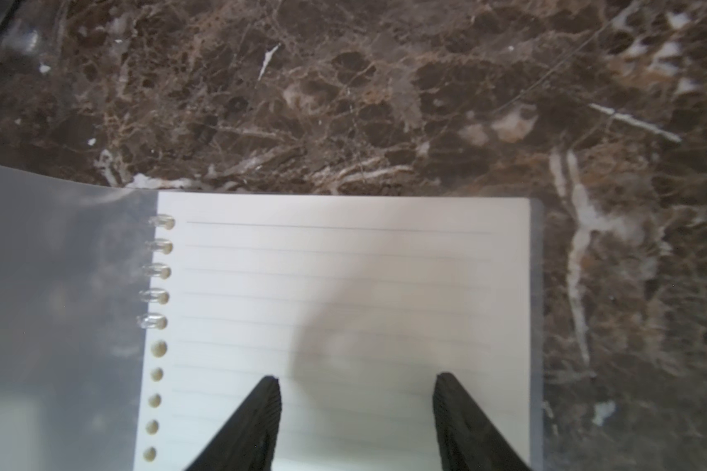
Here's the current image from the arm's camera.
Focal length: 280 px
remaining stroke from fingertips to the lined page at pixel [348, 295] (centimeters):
2.5
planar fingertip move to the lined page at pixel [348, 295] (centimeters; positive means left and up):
(+0.4, +1.7)
